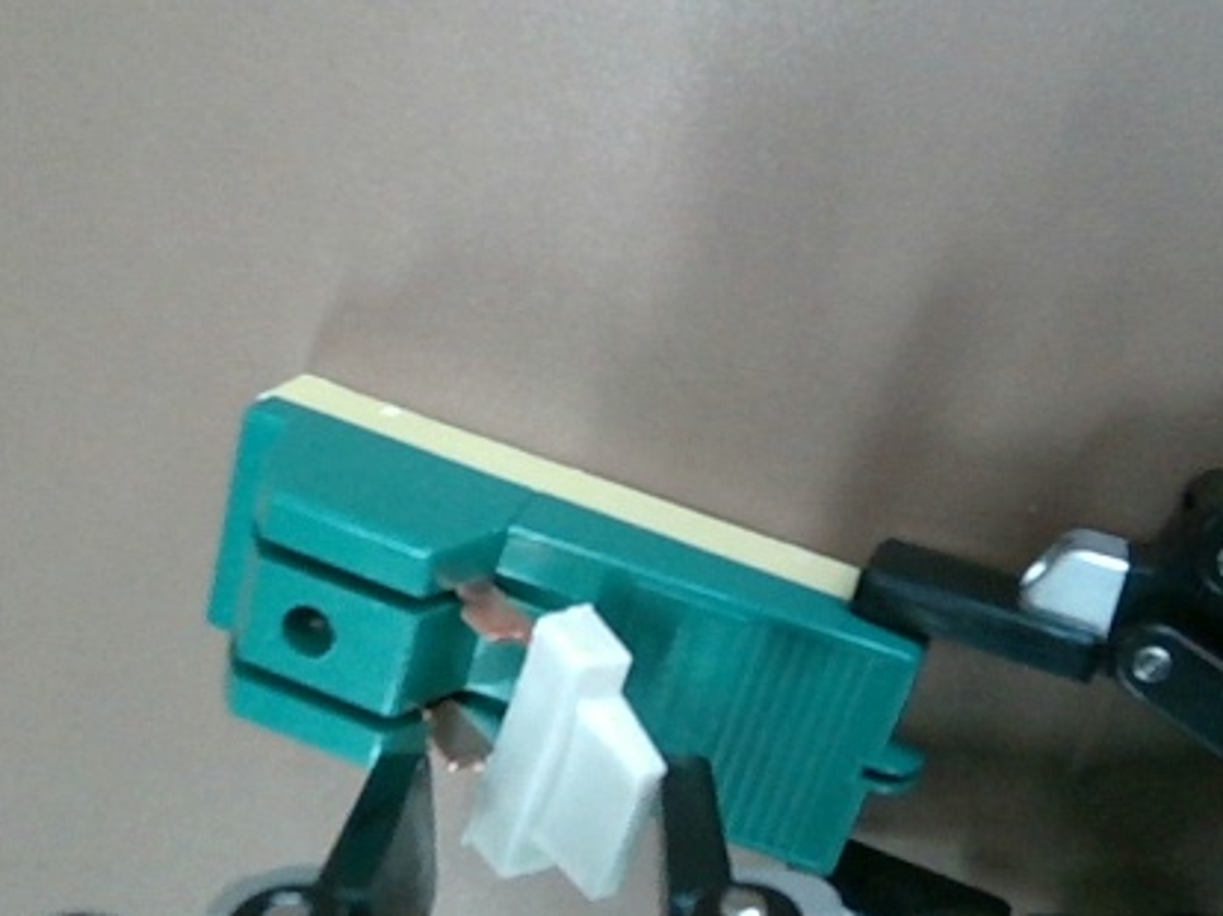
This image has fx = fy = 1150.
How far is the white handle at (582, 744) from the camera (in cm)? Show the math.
Actual size ≈ 3.6 cm
Opposite edges: (539, 869), (619, 641)
Size in pixels = sqrt((619 - 539)^2 + (869 - 641)^2) = 242 px
Distance = focal length * actual size / size in pixels = 1150 * 3.6 / 242 = 17.1 cm
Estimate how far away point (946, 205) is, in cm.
18.2
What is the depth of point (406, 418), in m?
0.207
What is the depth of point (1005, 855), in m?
0.207
